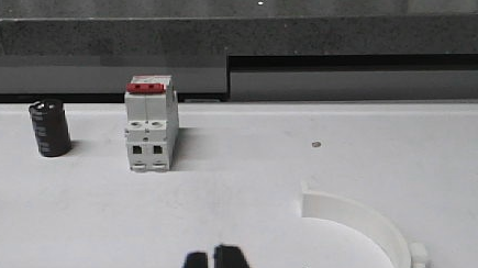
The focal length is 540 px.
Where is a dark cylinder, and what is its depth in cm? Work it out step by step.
Pixel: (46, 112)
Edges: (44, 99), (56, 156)
Apparent size = √((56 - 44)² + (156 - 99)²) = 58 px
Real size ≈ 5.3 cm
Depth = focal length × real size / apparent size = 540 × 5.3 / 58 = 49.3 cm
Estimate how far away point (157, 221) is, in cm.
41.0
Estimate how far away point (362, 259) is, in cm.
36.6
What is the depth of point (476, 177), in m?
0.443
